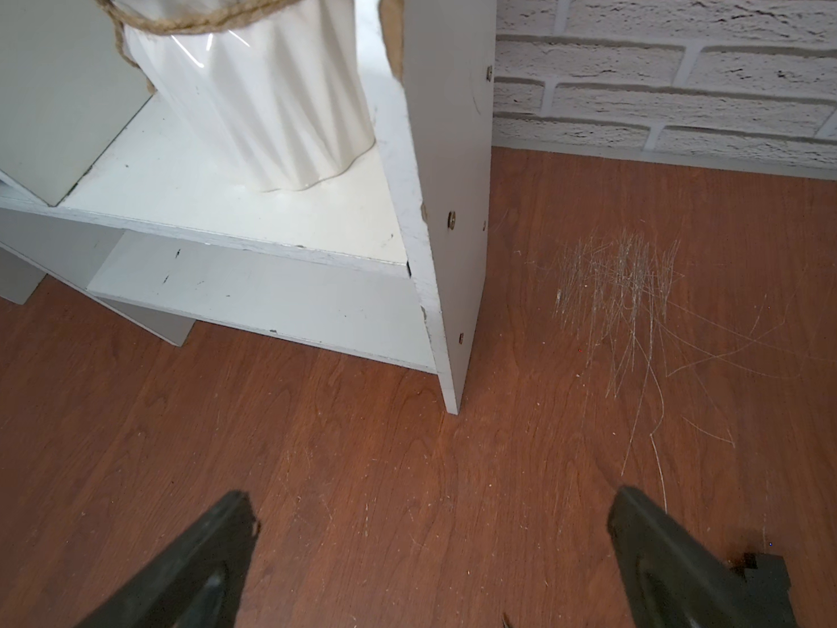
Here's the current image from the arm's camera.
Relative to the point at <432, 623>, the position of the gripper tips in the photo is higher.
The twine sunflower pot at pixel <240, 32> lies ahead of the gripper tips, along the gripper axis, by 0.085 metres.
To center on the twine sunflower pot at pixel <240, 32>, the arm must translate left.
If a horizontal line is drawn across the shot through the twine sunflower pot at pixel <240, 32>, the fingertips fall below it.
